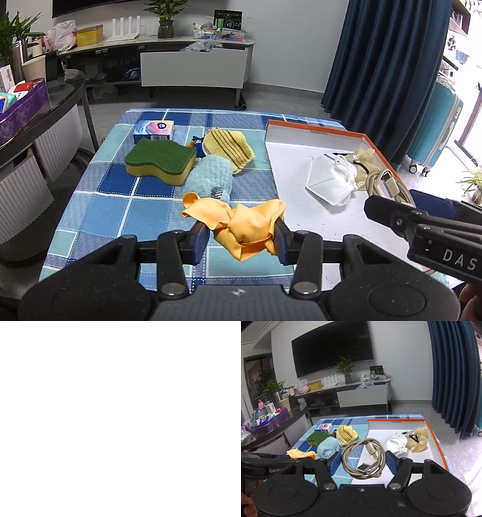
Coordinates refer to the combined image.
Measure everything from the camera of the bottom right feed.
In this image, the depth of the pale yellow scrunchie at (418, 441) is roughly 30.7 centimetres.
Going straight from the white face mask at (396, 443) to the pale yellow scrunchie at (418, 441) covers 7.6 centimetres.
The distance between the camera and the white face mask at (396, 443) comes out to 30.4 centimetres.
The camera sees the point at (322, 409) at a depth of 174.3 centimetres.
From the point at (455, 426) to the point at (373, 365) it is 137.7 centimetres.
